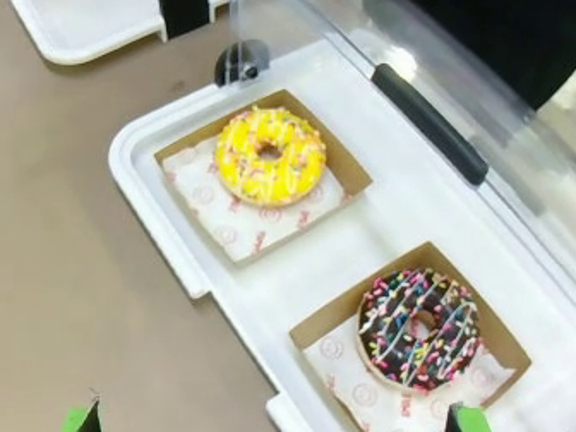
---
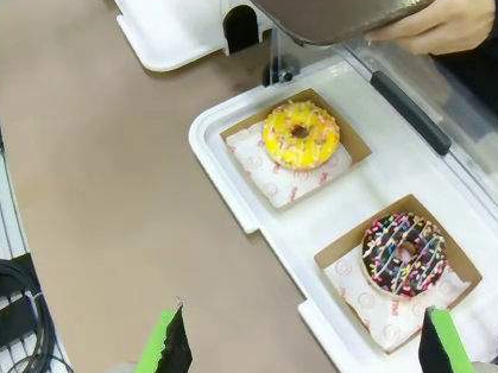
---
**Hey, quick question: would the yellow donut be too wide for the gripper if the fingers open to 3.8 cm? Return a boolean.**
True

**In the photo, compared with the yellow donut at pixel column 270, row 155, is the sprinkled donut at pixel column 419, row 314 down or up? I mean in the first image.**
Down.

